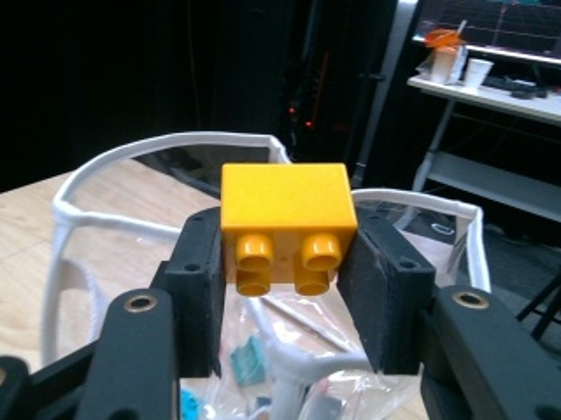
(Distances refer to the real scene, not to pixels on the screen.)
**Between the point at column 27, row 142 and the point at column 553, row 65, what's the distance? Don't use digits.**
Six feet.

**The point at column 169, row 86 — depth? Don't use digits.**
Five feet.

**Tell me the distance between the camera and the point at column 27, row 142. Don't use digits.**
Four feet.

